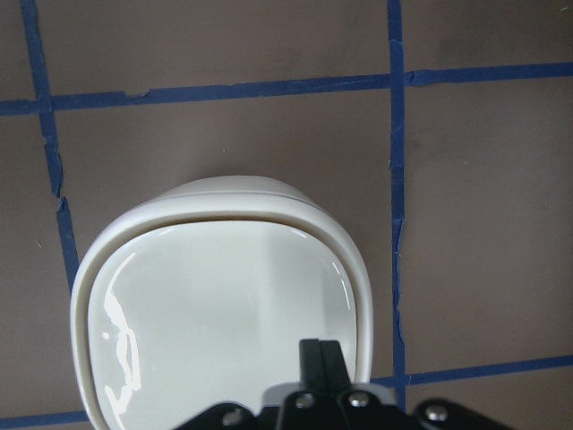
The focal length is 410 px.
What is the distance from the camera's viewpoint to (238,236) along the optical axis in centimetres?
17.0

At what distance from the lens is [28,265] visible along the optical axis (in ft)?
0.981

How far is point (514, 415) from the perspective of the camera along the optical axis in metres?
0.359

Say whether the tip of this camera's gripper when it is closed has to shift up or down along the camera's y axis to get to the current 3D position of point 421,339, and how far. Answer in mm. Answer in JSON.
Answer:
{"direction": "down", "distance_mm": 44}

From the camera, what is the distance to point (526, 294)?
1.105 ft

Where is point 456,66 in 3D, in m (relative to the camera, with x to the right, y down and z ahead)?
(0.117, -0.104, 0.296)

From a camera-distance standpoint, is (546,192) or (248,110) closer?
(248,110)

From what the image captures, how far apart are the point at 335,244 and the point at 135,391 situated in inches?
4.31

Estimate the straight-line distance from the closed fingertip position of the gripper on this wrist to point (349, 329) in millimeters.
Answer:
28

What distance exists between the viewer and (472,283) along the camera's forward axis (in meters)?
0.331

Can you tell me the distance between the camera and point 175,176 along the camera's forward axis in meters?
0.295

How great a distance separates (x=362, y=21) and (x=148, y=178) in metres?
0.185

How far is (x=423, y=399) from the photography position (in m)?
0.348

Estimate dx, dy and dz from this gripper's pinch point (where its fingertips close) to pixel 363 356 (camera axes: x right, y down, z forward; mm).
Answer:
(21, 5, 27)

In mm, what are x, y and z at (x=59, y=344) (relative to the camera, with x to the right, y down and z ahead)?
(-177, 101, 313)

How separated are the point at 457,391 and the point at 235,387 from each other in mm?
244

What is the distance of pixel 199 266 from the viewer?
0.172 m

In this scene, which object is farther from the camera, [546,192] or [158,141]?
[546,192]

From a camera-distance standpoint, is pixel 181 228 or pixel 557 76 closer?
pixel 181 228

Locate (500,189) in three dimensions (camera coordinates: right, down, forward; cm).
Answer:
(16.0, -1.7, 31.7)

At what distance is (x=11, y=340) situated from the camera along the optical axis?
0.310 metres

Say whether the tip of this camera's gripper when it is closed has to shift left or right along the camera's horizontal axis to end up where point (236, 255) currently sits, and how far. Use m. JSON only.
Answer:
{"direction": "left", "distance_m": 0.034}

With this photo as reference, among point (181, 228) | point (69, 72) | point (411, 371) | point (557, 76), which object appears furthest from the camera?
point (411, 371)

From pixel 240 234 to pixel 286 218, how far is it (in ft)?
0.066

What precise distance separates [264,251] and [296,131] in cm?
14.5

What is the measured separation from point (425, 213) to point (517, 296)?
0.355ft

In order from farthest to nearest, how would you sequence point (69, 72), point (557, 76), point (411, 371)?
point (411, 371) → point (557, 76) → point (69, 72)
